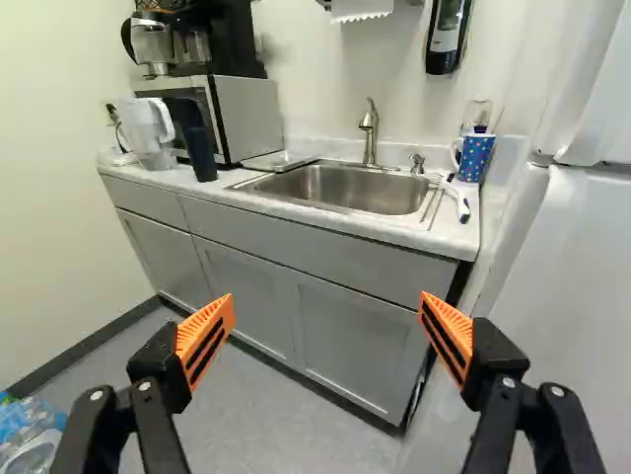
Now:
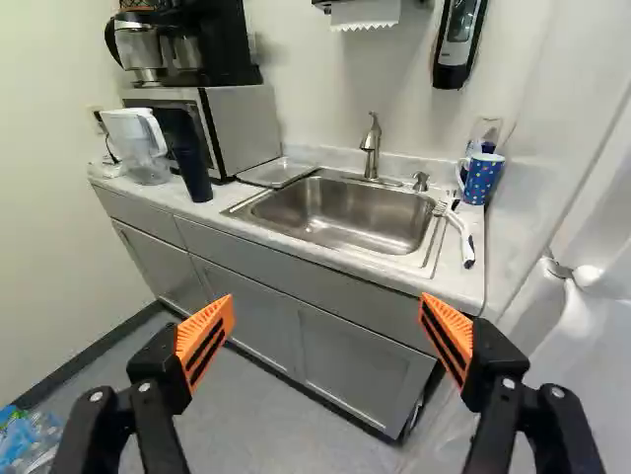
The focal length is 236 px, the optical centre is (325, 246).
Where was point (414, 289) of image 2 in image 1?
[414, 242]
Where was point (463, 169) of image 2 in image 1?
[457, 151]
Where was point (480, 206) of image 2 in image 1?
[475, 183]
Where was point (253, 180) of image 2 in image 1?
[257, 166]
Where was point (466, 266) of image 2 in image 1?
[462, 221]
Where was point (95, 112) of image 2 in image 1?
[107, 104]
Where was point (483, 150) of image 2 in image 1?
[475, 131]
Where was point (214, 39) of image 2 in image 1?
[223, 35]
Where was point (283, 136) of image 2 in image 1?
[285, 130]
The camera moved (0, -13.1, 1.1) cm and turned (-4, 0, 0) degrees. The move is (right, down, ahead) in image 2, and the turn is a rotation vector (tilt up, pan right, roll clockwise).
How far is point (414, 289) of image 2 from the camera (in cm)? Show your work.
Same point in image 1: (414, 242)
Lens distortion: small
Corrected for the turn = (414, 242) rotated by (4, 0, 0) degrees = (414, 225)
Parallax in y = 225 − 289 = -64 px
Pixels from centre = 225 − 246 = -21 px
Depth = (focal length × move down − pixels from centre × move ahead) / parallax = (236 × (-13.1) − (-21) × 1.1) / (-64) = (-3091.6 − (-23.1)) / (-64) = -3068.5 / (-64) = 47.9 cm
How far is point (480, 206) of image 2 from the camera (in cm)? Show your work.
Same point in image 1: (475, 183)
Lens distortion: small
Corrected for the turn = (475, 183) rotated by (4, 0, 0) degrees = (478, 165)
Parallax in y = 165 − 206 = -41 px
Pixels from centre = 165 − 246 = -81 px
Depth = (focal length × move down − pixels from centre × move ahead) / parallax = (236 × (-13.1) − (-81) × 1.1) / (-41) = (-3091.6 − (-89.1)) / (-41) = -3002.5 / (-41) = 73.2 cm
